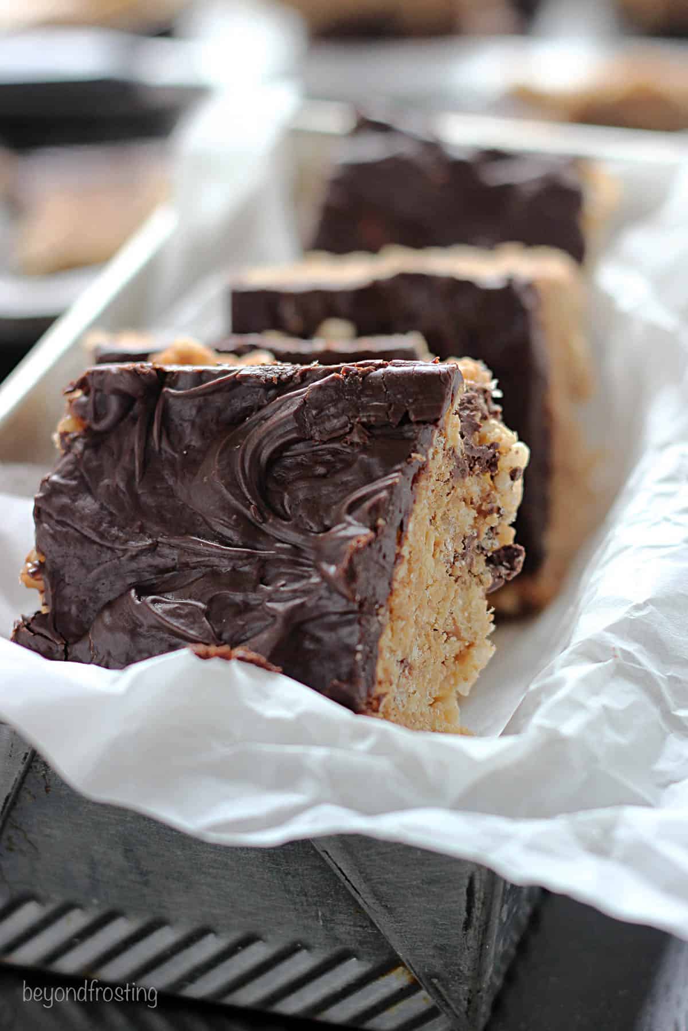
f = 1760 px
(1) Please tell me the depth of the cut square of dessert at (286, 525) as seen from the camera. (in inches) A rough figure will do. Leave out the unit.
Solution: 9
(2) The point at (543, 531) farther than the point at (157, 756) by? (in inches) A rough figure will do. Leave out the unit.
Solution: 4
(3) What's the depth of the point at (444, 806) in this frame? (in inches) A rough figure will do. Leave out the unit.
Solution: 8
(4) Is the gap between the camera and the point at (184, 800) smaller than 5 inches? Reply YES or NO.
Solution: NO.
